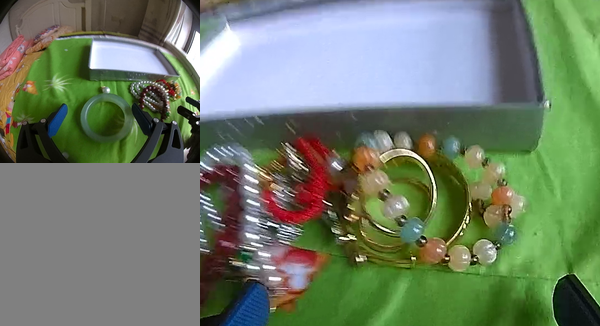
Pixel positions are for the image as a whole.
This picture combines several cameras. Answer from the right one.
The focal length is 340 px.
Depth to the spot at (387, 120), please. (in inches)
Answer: 6.3 inches
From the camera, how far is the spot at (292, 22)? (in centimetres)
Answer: 30.5 centimetres
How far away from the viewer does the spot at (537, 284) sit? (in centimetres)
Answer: 11.8 centimetres
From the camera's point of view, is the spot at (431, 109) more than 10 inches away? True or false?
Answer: false
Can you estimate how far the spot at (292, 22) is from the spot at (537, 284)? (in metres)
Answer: 0.307 metres
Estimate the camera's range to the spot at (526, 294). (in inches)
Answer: 4.6 inches
